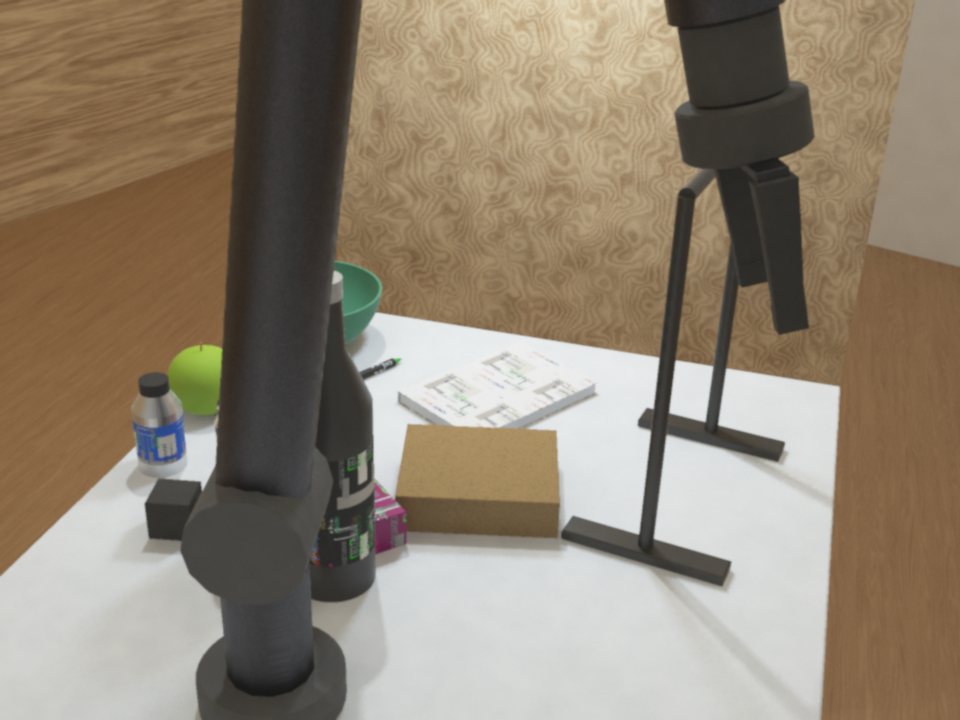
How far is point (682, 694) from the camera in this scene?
974 millimetres

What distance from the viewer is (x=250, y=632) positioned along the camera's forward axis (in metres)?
0.880

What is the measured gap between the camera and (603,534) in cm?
114.2

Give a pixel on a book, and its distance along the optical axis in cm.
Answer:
[498, 390], 137.4 cm

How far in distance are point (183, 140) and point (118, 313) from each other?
1224 millimetres

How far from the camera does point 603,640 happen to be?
1028 millimetres

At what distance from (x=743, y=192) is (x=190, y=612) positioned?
0.602 metres

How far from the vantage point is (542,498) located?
114.0 centimetres

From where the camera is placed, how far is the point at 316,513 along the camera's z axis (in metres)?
0.859

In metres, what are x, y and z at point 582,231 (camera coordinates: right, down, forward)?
(0.143, -0.179, 1.657)

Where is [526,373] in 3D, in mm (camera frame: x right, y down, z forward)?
(55, 16, 1412)

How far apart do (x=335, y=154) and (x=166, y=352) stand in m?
2.409

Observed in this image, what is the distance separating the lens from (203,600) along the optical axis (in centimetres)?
105.9

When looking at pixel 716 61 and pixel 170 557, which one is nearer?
pixel 716 61

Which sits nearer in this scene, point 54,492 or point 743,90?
point 743,90

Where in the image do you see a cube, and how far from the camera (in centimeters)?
(170, 507), 111.4 centimeters

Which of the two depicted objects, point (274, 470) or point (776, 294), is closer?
point (776, 294)

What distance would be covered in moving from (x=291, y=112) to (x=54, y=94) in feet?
10.991

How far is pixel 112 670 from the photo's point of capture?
0.979m
